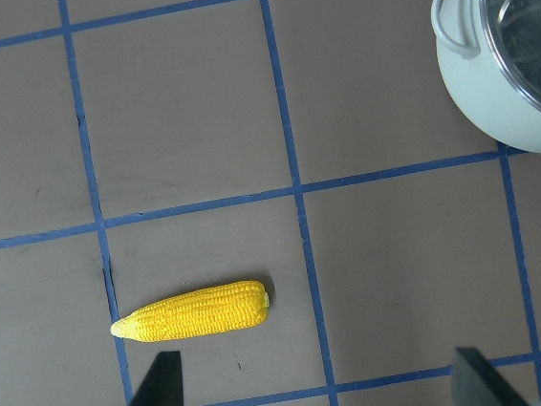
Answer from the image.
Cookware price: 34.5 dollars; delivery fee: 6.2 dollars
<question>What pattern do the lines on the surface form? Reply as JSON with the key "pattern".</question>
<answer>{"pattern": "grid"}</answer>
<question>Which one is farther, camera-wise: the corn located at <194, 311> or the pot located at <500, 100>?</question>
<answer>The corn, I'd say.</answer>
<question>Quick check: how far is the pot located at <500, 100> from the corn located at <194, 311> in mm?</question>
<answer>Roughly 371 mm.</answer>
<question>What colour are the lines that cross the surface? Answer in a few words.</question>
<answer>Dark blue</answer>
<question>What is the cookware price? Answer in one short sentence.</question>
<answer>The cookware price is 34.5 dollars.</answer>
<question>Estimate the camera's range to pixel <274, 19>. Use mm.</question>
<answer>Roughly 517 mm.</answer>
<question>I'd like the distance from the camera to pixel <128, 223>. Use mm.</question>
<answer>I'd say 533 mm.</answer>
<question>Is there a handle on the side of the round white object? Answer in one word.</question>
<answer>Yes</answer>
